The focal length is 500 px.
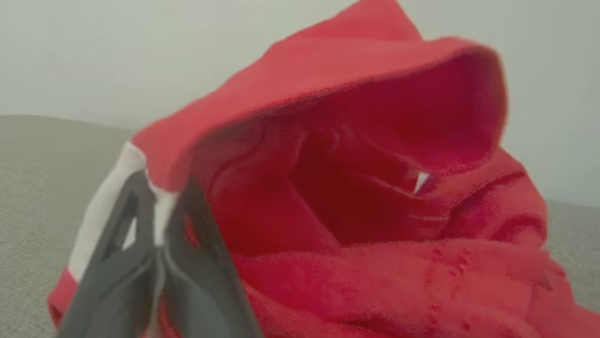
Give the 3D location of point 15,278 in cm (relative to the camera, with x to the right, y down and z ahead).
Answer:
(-17.8, 7.0, 28.4)

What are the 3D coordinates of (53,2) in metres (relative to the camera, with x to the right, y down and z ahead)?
(-0.361, -0.252, 0.682)

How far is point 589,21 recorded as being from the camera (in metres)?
0.491

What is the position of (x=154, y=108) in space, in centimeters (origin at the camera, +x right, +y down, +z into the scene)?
(-20.5, -8.8, 69.2)

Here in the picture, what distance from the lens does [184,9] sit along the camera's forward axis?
0.613m

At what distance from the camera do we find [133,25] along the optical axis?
650mm

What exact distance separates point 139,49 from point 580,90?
50.1cm

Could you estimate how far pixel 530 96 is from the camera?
1.745ft

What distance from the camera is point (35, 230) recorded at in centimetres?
32.9

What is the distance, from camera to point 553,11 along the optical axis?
496 mm

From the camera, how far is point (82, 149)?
0.452 meters

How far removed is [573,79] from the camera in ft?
1.686

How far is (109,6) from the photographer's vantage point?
65.1cm
